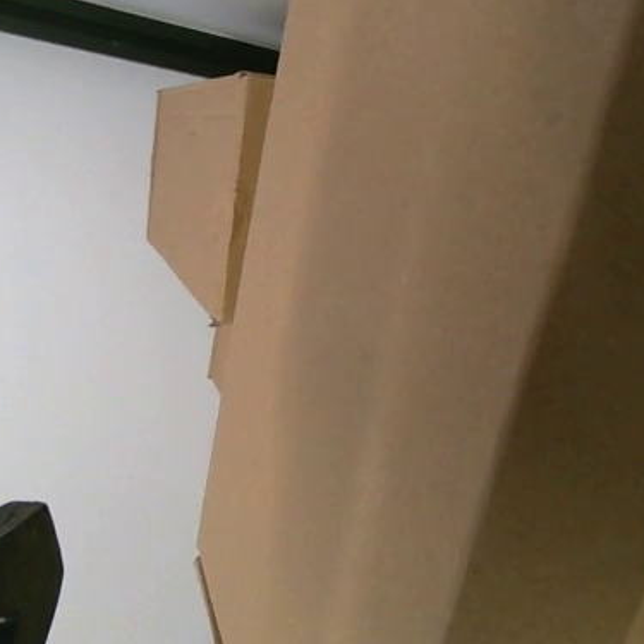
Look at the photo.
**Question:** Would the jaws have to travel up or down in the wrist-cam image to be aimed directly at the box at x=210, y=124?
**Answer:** Up

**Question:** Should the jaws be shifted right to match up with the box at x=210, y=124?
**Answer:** No

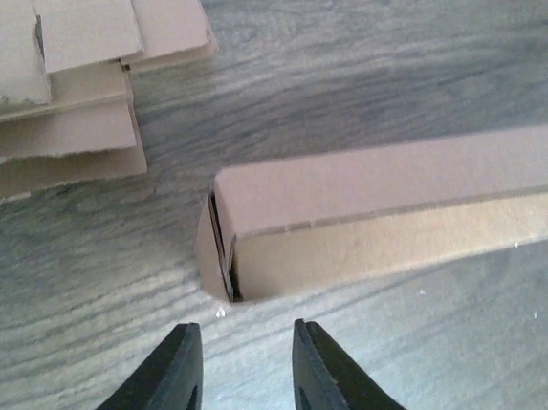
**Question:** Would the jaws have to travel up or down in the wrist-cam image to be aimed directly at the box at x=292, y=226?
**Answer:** Up

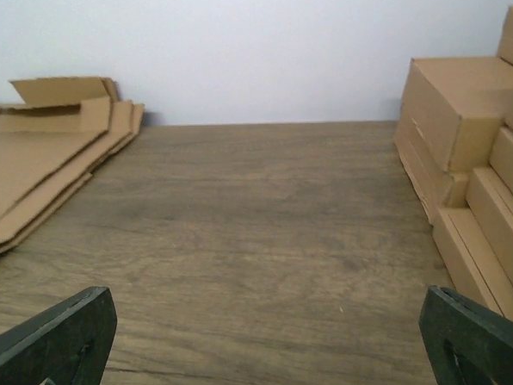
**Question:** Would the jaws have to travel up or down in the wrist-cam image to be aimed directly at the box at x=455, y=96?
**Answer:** Up

